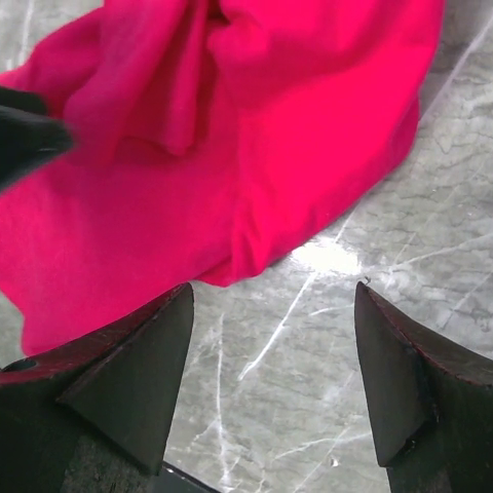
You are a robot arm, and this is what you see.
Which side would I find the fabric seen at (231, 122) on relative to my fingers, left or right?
Left
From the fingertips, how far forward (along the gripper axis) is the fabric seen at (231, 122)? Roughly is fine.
12 centimeters
